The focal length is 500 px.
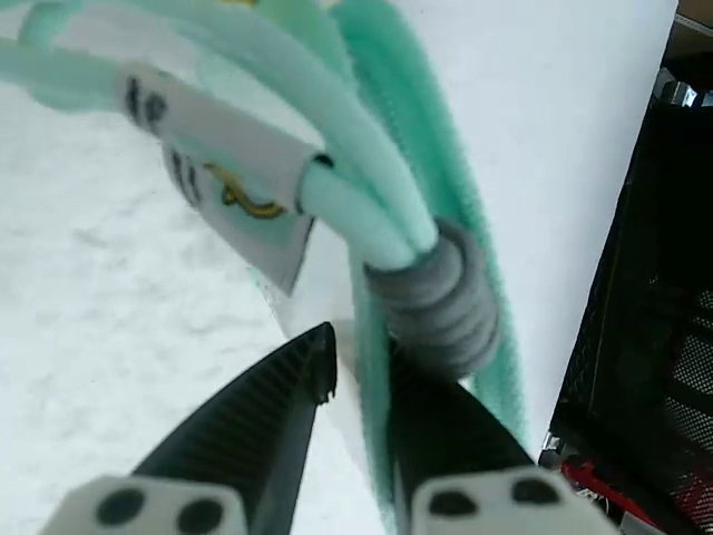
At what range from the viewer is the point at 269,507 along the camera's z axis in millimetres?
87

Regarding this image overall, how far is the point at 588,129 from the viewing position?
46.2 centimetres

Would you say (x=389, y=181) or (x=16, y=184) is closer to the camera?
(x=389, y=181)

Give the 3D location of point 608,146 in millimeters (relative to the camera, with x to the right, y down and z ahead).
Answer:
(232, -117, 487)

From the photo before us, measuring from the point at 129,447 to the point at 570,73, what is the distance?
1.415 feet

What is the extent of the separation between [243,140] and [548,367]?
52.0 centimetres

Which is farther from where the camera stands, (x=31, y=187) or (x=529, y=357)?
(x=529, y=357)

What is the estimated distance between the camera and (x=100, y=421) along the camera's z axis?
28.2 centimetres

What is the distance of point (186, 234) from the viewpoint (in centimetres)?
27.9

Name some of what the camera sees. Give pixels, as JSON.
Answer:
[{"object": "mint-green pouch", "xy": [446, 166]}, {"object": "white tag", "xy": [233, 188]}, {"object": "grey bead", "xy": [441, 297]}]

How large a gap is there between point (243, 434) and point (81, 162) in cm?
20.2

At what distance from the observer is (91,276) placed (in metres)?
0.258

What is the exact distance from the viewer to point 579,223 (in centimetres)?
49.7

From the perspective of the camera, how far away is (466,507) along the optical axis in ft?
0.244

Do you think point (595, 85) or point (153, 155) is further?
point (595, 85)

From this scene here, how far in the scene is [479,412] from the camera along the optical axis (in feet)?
0.325

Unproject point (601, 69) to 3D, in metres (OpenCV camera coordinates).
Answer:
(0.205, -0.175, 0.446)

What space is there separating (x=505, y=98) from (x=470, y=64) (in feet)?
0.152
